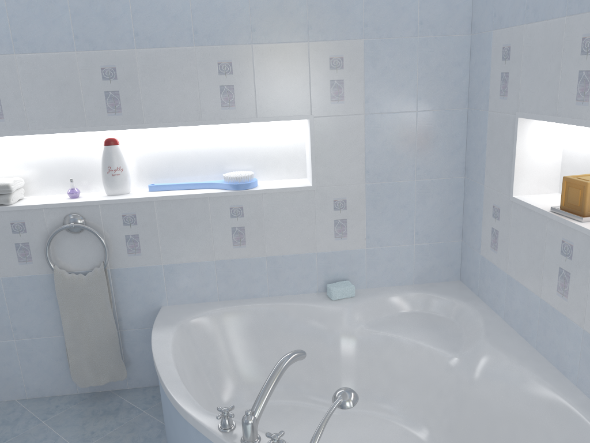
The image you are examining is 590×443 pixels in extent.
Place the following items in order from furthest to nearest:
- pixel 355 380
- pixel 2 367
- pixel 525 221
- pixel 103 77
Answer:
pixel 2 367 → pixel 355 380 → pixel 103 77 → pixel 525 221

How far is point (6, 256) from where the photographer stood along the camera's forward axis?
2408 mm

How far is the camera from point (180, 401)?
5.87 ft

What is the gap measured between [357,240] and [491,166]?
0.72 m

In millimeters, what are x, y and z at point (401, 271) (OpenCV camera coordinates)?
(552, 261, 2641)

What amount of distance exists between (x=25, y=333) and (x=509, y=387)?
221 cm

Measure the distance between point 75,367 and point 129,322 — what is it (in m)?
0.33

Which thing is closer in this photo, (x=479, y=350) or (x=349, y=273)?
(x=479, y=350)

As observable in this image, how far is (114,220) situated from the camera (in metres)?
2.42

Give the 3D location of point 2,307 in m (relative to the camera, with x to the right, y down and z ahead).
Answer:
(-1.42, 0.41, 2.47)

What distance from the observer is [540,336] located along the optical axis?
1.97m

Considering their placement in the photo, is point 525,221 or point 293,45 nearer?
point 525,221

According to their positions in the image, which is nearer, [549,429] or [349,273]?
[549,429]

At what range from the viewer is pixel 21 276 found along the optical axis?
2442 mm

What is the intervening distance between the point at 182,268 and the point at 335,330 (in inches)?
31.6

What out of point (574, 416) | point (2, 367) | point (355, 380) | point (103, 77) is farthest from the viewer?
point (2, 367)

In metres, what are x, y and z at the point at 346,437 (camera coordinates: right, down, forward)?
(0.22, 0.93, 2.19)

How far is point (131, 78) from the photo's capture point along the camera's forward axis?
226 cm

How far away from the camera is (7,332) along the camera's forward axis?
2.51m

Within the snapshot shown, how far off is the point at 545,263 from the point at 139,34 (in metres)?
1.90

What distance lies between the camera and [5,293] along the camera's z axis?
2456 mm

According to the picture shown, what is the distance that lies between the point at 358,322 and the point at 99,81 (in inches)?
63.4

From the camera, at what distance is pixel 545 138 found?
6.66 ft
